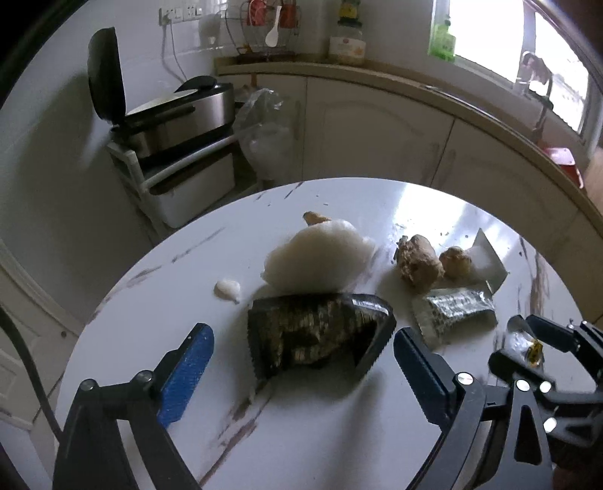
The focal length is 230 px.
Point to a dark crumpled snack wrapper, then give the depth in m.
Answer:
(320, 333), 0.112 m

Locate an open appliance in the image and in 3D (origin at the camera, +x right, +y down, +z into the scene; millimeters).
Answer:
(169, 112), at (-328, -380, 463)

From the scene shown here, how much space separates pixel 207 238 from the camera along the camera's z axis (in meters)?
0.197

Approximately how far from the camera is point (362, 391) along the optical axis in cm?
12.5

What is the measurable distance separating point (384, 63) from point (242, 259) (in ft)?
3.871

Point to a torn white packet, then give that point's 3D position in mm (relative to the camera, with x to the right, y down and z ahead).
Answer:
(486, 259), at (154, -2, 156)

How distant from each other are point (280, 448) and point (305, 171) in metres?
0.825

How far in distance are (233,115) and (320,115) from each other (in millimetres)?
270

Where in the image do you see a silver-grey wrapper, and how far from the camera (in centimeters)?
[452, 310], 13.9 centimeters

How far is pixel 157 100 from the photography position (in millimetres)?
511

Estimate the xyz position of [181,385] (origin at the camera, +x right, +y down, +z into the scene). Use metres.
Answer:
(-0.046, 0.048, 0.078)

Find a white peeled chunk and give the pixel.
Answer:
(320, 256)

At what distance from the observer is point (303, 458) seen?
3.89 inches

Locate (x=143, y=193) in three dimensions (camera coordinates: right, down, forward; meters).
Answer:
(-0.409, -0.181, 0.524)

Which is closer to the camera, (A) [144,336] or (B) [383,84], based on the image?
(A) [144,336]

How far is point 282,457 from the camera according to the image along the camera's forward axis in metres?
0.099

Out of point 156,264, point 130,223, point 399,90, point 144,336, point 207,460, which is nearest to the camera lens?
point 207,460

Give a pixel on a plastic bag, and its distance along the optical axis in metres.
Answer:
(263,127), 0.569 metres

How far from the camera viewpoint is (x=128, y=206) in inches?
30.85

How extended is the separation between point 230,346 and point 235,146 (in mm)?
760

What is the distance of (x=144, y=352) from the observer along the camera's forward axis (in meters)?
0.130

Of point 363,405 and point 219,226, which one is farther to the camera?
point 219,226

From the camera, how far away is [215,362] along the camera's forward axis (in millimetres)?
133
